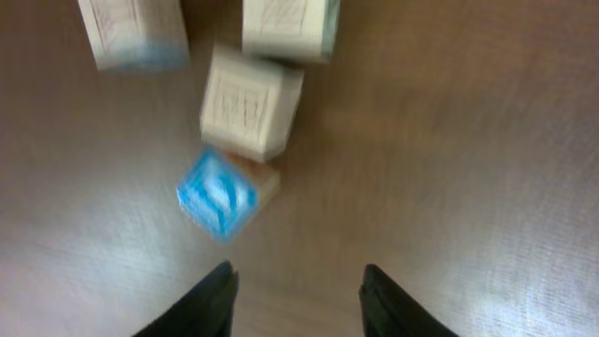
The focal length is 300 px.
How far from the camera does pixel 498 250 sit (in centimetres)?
13.6

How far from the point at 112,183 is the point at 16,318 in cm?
16.5

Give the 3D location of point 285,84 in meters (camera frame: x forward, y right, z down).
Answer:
(0.118, -0.004, -0.032)

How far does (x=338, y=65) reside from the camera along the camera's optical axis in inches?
5.25

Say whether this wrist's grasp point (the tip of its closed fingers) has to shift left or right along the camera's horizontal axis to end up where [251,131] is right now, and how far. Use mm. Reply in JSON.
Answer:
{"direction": "left", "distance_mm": 18}

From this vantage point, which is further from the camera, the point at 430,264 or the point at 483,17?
the point at 430,264

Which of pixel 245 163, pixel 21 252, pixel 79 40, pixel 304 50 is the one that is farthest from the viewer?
pixel 21 252

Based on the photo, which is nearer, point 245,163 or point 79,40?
point 245,163

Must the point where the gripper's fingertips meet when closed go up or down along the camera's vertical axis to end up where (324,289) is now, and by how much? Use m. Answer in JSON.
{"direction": "down", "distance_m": 0.031}

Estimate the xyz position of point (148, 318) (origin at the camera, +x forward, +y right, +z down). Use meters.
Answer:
(0.201, -0.099, 0.101)

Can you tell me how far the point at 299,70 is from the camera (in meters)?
0.136

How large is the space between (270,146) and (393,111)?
56mm

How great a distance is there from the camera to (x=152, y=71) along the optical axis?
0.156 m

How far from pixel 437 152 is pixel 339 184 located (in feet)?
0.151

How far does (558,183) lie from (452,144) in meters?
0.045

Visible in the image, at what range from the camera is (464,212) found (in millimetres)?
136

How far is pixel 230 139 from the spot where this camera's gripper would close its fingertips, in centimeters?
6.1

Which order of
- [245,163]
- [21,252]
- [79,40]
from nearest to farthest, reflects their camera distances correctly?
[245,163], [79,40], [21,252]

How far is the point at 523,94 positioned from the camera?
11.9cm

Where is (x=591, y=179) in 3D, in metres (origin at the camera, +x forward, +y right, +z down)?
(0.121, 0.118, 0.005)

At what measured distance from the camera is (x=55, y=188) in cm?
19.2

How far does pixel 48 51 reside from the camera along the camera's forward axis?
168 mm

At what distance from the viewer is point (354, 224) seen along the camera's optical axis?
15.0 cm

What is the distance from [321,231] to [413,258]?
0.151ft

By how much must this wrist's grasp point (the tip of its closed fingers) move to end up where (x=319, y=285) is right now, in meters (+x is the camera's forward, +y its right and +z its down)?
(0.068, 0.012, 0.028)

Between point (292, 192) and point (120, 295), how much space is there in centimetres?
14.6
